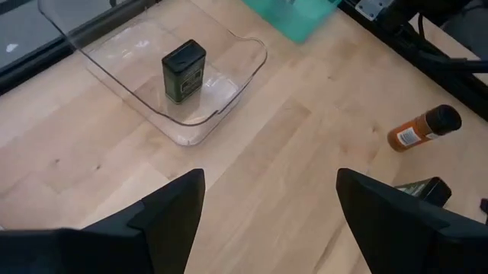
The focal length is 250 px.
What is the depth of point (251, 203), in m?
0.365
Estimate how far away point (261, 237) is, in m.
0.351
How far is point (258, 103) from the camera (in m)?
0.430
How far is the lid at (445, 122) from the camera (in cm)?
37.1
